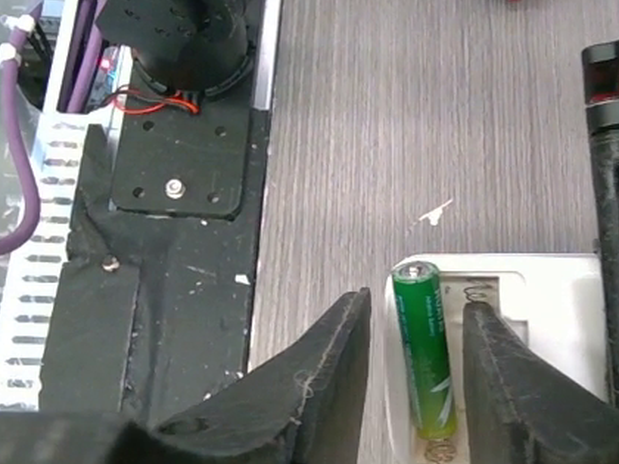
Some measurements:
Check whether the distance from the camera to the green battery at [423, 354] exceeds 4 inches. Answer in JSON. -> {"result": true}
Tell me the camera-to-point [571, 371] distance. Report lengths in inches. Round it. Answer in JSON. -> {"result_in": 5}
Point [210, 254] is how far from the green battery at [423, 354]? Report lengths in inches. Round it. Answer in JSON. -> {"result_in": 10}
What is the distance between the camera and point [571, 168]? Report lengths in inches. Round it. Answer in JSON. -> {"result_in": 15}
